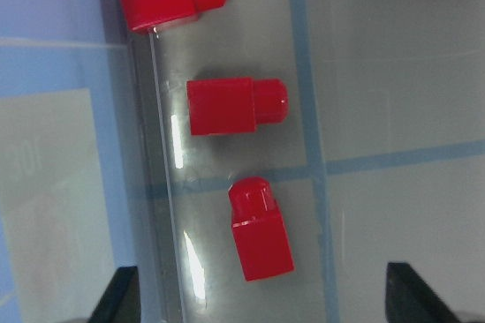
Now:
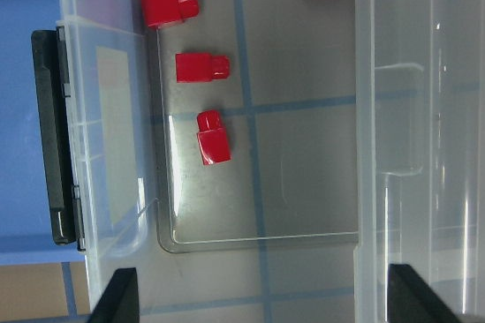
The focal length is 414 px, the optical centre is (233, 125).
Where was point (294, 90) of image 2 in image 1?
[397, 132]
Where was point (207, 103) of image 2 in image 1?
[245, 163]
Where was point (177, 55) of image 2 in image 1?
[189, 83]
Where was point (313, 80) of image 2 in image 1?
[430, 114]
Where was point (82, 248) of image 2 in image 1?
out of view
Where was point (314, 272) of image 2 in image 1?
out of view
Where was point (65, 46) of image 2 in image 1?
out of view
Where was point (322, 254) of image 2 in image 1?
out of view
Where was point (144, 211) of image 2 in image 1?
out of view
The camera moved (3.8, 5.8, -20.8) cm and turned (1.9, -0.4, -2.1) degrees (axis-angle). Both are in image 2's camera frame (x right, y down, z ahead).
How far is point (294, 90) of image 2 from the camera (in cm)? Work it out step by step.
Match in image 1: (397, 132)
Lens distortion: small
Corrected for the turn = (397, 132) rotated by (-1.9, 0.4, 2.1) degrees = (400, 152)
Shift in x = 400 - 294 = 106 px
Pixels from centre = 400 - 233 = 167 px
Depth = (focal length · move right - pixels from centre · move ahead) / shift = (414 · 3.8 - 167 · (-20.8)) / 106 = (1573.2 - (-3473.6)) / 106 = 5046.8 / 106 = 47.6 cm
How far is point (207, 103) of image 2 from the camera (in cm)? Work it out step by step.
Match in image 1: (245, 163)
Lens distortion: small
Corrected for the turn = (245, 163) rotated by (-1.9, 0.4, 2.1) degrees = (246, 177)
Shift in y = 177 - 103 = 74 px
Pixels from centre = 177 - 125 = 52 px
Depth = (focal length · move down - pixels from centre · move ahead) / shift = (414 · 5.8 - 52 · (-20.8)) / 74 = (2401.2 - (-1081.6)) / 74 = 3482.8 / 74 = 47.1 cm
